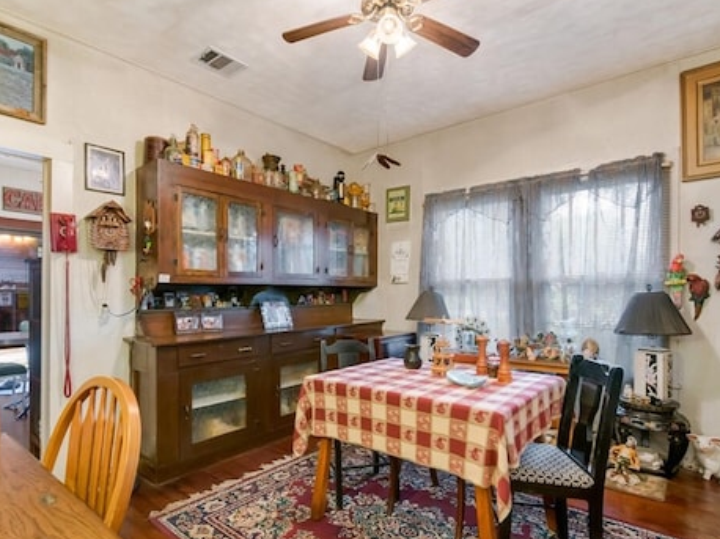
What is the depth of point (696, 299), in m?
2.856
